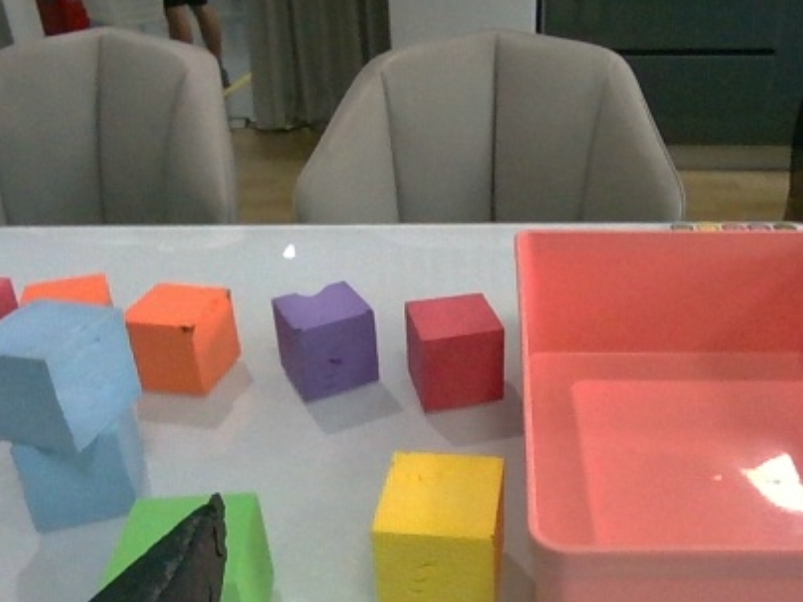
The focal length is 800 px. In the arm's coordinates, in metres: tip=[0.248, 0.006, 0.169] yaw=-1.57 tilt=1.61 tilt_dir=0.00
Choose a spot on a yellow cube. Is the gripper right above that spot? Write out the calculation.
Yellow cube: pixel (439, 537)
Going straight down, the gripper lands: below the picture
Offset right in the picture ≈ -0.022 m
Offset up in the picture ≈ 0.210 m
Picture right, in the arm's axes = (cos(yaw), sin(yaw)) = (cos(-1.57), sin(-1.57)) = (0.001, -1.000)
Picture up, in the arm's axes = (-sin(yaw), cos(yaw)) = (1.000, 0.001)
Move = offset right × picture right + offset up × picture up = -0.022 × (0.001, -1.000) + 0.210 × (1.000, 0.001) = (0.210, 0.022) m
Target = tip + move = (0.248, 0.006) + (0.210, 0.022) = (0.458, 0.028) m
Length of the move = √(0.210² + 0.022²) = 0.211 m
Lined up (within 0.02 m)? 0.211 ≥ 0.02, so no
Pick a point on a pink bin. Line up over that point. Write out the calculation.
Pink bin: pixel (698, 579)
Going straight down, the gripper lands: below the picture
Offset right in the picture ≈ 0.082 m
Offset up in the picture ≈ 0.153 m
Picture right, in the arm's axes = (cos(yaw), sin(yaw)) = (cos(-1.57), sin(-1.57)) = (0.001, -1.000)
Picture up, in the arm's axes = (-sin(yaw), cos(yaw)) = (1.000, 0.001)
Move = offset right × picture right + offset up × picture up = 0.082 × (0.001, -1.000) + 0.153 × (1.000, 0.001) = (0.153, -0.082) m
Target = tip + move = (0.248, 0.006) + (0.153, -0.082) = (0.401, -0.076) m
Length of the move = √(0.153² + (-0.082)²) = 0.174 m
Lined up before moving (within 0.02 m)? 0.174 ≥ 0.02, so no
